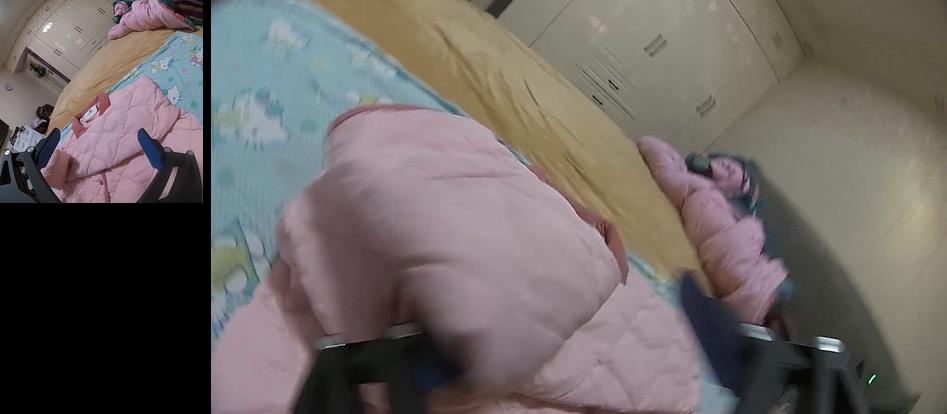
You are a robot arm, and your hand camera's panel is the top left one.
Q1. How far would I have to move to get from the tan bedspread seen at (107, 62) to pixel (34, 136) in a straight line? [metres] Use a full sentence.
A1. The actual distance between the tan bedspread seen at (107, 62) and pixel (34, 136) is close to 1.63 meters.

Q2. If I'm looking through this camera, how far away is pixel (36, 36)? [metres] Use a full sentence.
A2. From the viewpoint of this photo, pixel (36, 36) is 1.62 meters away.

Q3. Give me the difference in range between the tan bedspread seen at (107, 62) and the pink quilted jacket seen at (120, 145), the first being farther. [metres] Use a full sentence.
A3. Depth-wise, the tan bedspread seen at (107, 62) exceeds the pink quilted jacket seen at (120, 145) by 0.57 meters.

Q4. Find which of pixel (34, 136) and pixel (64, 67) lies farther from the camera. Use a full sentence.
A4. Between pixel (34, 136) and pixel (64, 67), the more distant from the lens is pixel (64, 67).

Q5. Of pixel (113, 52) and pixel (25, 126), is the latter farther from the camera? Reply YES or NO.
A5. YES.

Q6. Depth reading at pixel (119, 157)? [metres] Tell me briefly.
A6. The camera depth at pixel (119, 157) is 0.18 meters.

